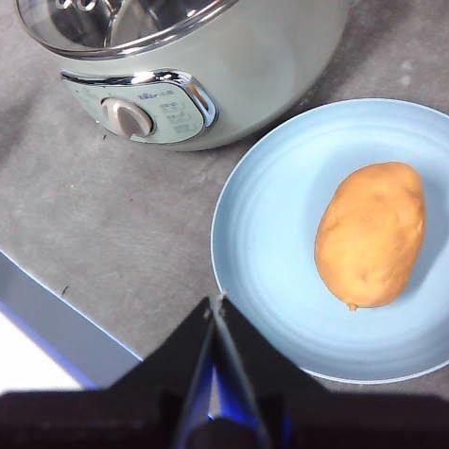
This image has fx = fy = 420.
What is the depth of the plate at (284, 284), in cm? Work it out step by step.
Actual size ≈ 20.0 cm
Edge pixels: (360, 98), (360, 384)
Size in the image = 384 - 98 = 286 px
Distance from the camera = focal length · actual size / size in the image = 420 · 20.0 / 286 = 29.4 cm
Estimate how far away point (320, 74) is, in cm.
34.0
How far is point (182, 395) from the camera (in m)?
0.077
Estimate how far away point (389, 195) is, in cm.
25.1
